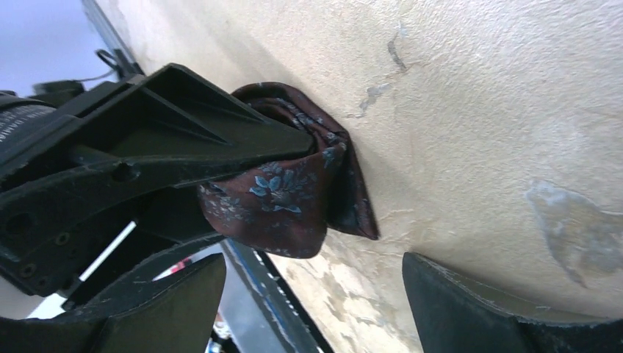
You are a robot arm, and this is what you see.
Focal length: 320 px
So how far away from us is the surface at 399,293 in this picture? 17.0 cm
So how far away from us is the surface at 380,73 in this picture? 12.3 cm
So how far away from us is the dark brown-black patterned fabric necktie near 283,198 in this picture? 13.5 cm
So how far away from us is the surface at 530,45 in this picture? 8.1 cm
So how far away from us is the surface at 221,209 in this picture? 14.4 cm
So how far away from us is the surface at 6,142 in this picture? 12.1 cm
